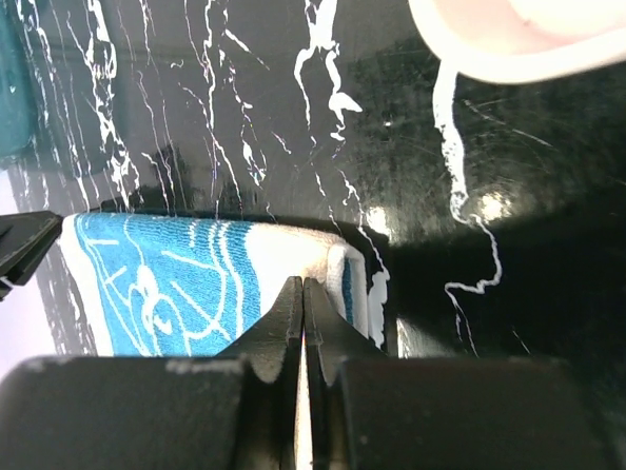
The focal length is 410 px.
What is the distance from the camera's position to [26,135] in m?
0.44

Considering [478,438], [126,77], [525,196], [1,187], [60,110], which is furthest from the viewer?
[1,187]

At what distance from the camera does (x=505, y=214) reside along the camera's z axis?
0.343 feet

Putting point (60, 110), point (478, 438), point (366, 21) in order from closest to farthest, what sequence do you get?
1. point (478, 438)
2. point (366, 21)
3. point (60, 110)

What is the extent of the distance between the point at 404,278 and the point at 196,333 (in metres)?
0.15

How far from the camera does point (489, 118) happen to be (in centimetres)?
10.2

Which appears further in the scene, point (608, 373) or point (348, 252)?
point (348, 252)

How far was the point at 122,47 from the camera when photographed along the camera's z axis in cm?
24.2

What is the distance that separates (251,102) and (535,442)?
0.16 meters

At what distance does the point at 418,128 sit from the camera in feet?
0.38

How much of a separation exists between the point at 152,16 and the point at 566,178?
207mm

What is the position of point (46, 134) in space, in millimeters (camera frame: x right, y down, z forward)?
(-273, -103, 415)

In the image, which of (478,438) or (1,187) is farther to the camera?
(1,187)

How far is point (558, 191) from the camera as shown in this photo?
0.10 metres

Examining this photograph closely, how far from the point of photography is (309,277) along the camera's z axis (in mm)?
145

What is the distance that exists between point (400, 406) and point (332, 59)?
0.12m

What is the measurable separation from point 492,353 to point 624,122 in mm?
66

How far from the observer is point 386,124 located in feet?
0.41

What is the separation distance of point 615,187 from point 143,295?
269 millimetres

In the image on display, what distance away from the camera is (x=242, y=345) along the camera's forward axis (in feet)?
0.28

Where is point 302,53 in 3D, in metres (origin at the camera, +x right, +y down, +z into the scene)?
(-0.003, -0.062, 0.141)

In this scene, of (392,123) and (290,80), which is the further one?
(290,80)

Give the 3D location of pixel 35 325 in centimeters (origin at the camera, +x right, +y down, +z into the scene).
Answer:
(-48.1, 15.6, 70.2)
